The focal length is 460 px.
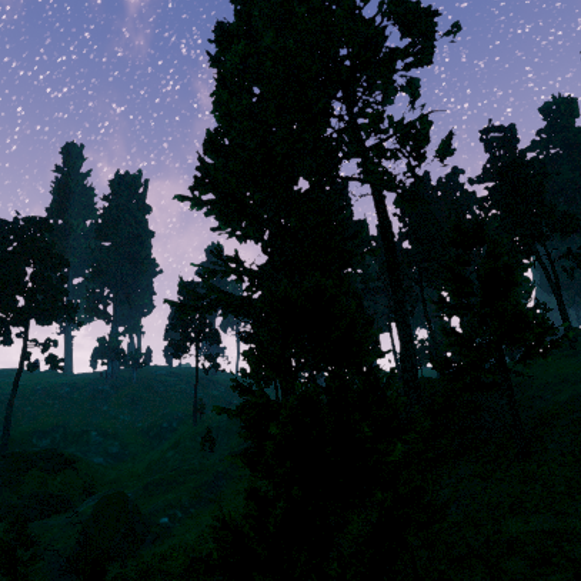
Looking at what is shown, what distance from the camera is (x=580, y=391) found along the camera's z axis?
33.9 m

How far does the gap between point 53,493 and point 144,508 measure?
21.7 m

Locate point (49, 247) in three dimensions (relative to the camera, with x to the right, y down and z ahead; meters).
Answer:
(-37.61, -6.76, 74.61)

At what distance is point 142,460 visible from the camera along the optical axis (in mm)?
68215

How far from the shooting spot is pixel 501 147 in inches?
2699

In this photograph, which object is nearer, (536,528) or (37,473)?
(536,528)

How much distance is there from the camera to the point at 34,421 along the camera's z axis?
3034 inches

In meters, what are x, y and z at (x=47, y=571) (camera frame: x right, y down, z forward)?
(-18.32, 21.42, 35.85)

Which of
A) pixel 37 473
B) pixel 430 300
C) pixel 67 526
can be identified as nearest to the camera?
pixel 430 300

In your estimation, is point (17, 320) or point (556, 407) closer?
point (556, 407)

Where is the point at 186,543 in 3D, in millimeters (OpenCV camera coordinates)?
(-7564, 18693, 34180)

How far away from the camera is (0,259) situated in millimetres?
70915

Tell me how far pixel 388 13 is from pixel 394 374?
120 feet

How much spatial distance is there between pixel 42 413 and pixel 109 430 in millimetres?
14299

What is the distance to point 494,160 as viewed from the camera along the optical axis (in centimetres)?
6795

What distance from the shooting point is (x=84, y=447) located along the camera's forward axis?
2794 inches

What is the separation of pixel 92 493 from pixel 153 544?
24222mm

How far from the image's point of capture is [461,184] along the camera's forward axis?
256ft

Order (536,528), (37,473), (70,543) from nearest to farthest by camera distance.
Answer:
1. (536,528)
2. (70,543)
3. (37,473)

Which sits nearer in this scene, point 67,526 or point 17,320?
point 67,526

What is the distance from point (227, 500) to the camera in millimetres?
42314

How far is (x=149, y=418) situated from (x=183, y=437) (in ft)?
43.3

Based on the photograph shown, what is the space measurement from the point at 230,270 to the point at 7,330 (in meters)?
39.5
